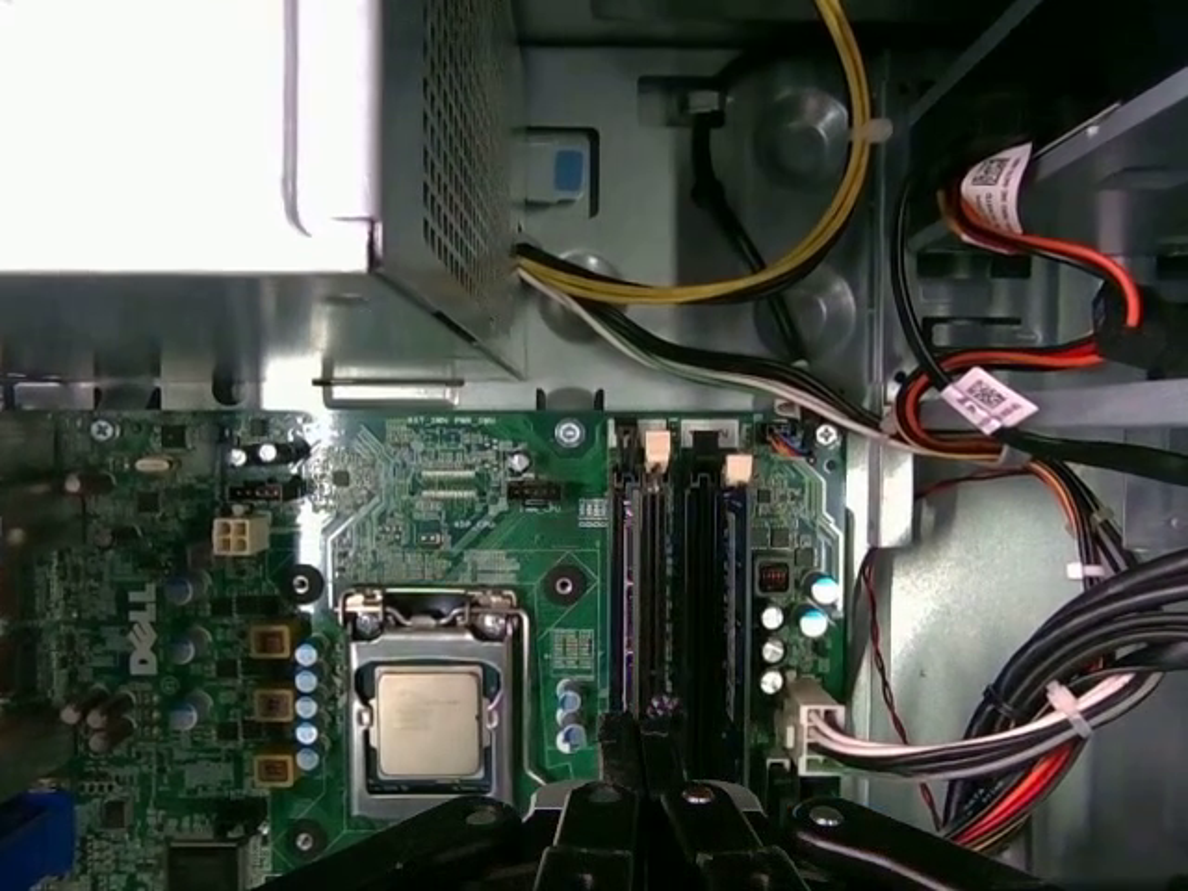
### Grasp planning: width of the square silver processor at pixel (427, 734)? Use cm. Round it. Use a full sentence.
The square silver processor at pixel (427, 734) is approximately 3 cm in width.

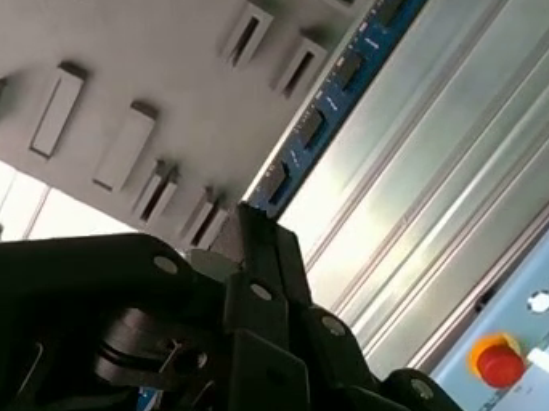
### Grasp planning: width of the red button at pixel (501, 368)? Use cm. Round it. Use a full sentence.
The red button at pixel (501, 368) is approximately 3 cm in width.

